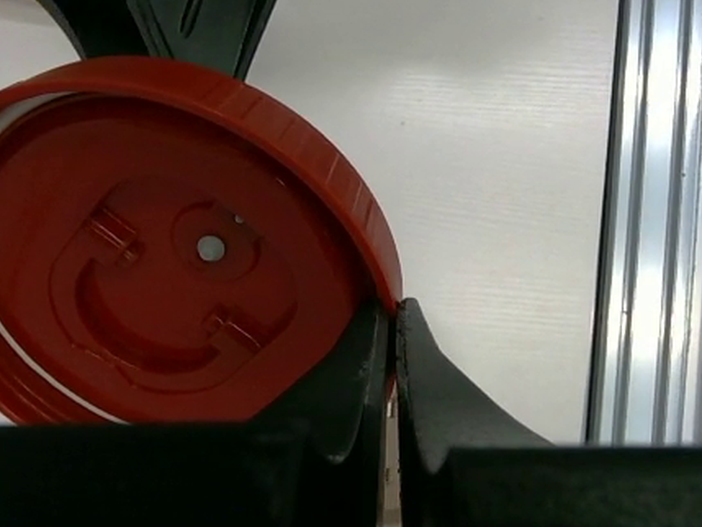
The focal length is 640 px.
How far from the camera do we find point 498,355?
1.563ft

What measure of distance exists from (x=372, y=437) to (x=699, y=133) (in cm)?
48.4

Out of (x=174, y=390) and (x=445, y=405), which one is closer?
(x=445, y=405)

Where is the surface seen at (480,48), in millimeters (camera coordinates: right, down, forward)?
(99, -165, 479)

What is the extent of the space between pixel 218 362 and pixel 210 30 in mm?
113

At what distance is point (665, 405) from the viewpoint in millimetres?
468

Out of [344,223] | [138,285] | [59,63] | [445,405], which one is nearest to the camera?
[445,405]

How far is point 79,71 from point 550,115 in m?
0.410

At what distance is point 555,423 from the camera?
473 mm

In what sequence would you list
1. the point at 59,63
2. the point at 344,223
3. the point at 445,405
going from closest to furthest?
the point at 445,405, the point at 344,223, the point at 59,63

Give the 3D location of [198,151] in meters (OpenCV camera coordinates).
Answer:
(-0.033, -0.024, 0.138)

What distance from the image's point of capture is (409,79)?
48.1cm

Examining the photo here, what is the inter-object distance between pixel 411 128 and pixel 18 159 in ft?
1.189

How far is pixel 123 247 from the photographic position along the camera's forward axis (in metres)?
0.158

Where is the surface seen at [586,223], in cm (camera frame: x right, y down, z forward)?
(17.8, -3.0, 47.3)

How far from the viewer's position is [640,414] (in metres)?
0.469

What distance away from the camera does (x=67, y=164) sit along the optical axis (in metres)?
0.148

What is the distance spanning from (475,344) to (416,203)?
0.114 metres

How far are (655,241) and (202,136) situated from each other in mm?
424

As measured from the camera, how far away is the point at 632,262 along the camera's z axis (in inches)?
18.61

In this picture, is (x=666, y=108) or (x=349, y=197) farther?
(x=666, y=108)

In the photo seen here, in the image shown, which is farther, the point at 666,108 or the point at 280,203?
the point at 666,108

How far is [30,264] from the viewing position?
6.48 inches
